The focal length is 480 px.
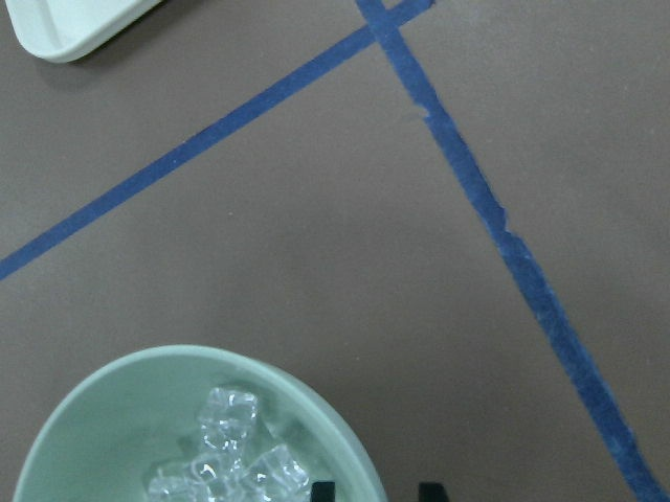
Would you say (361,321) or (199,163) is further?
(199,163)

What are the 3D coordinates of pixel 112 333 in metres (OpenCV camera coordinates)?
(-0.106, 0.040, 0.230)

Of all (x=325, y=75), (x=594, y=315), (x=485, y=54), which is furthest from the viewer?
(x=325, y=75)

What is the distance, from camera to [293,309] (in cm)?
20.4

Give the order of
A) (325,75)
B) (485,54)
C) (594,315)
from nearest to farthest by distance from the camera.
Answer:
(594,315) → (485,54) → (325,75)

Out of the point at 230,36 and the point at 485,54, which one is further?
the point at 230,36

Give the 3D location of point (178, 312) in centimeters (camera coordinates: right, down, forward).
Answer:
(-7.2, 2.9, 22.0)

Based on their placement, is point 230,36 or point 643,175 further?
point 230,36

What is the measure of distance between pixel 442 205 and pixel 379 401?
8.0 centimetres

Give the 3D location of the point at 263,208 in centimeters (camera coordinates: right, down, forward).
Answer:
(-3.2, -1.8, 21.4)

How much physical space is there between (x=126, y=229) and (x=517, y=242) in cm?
17.9

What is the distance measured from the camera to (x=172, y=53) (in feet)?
0.792

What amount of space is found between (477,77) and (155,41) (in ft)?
0.531

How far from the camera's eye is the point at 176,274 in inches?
8.79

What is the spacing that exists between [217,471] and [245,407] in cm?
2.9

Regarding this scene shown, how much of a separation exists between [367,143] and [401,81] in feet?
0.098

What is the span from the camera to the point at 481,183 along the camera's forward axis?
0.187 metres

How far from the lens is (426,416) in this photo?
0.597 feet

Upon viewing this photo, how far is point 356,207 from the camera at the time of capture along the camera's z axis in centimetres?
20.1

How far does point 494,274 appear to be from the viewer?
0.182 metres

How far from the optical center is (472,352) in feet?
0.591

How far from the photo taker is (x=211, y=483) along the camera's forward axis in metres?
0.195

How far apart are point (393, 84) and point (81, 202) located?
0.166 metres
